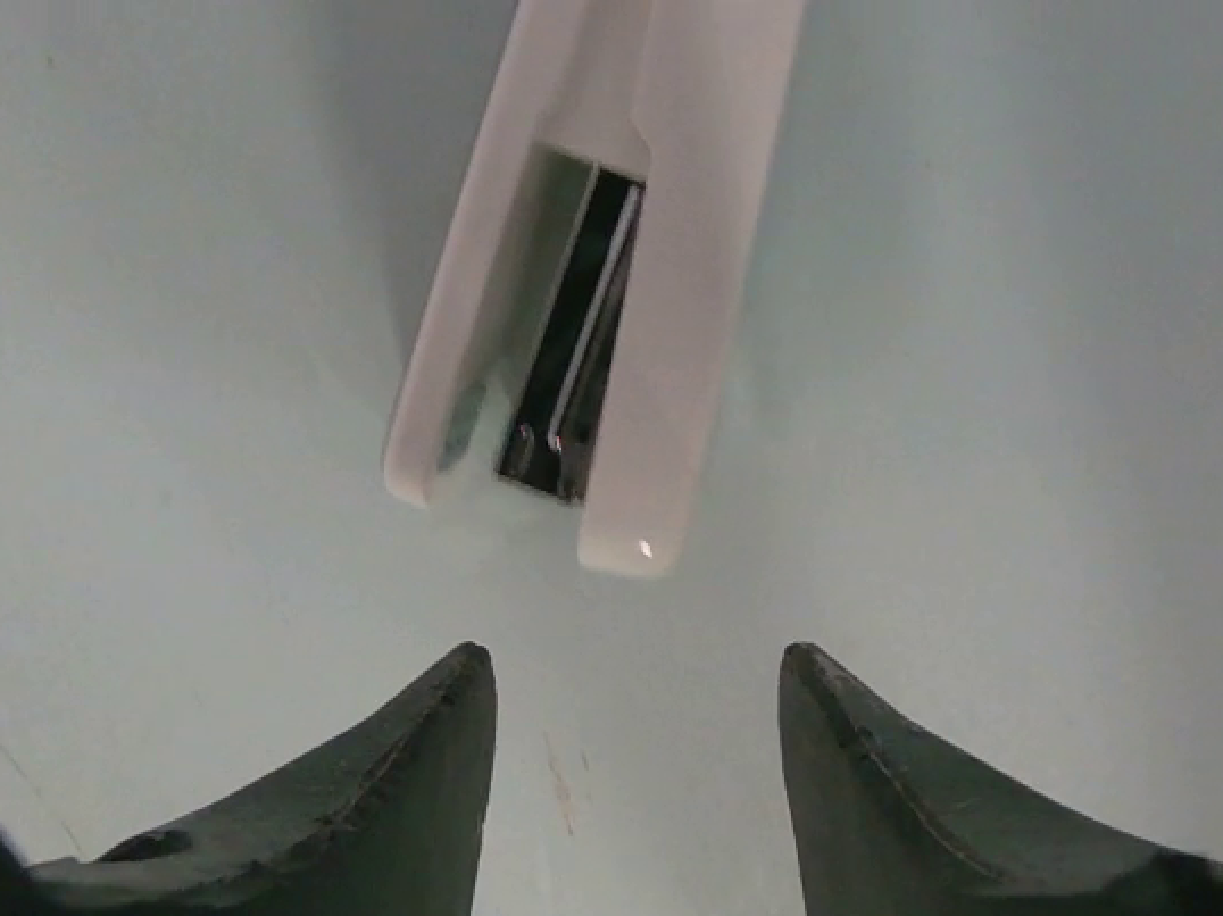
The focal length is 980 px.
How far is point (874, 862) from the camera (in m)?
0.085
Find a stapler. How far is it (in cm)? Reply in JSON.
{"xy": [585, 296], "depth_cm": 16.0}
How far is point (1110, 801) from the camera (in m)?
0.187
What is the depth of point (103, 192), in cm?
18.1
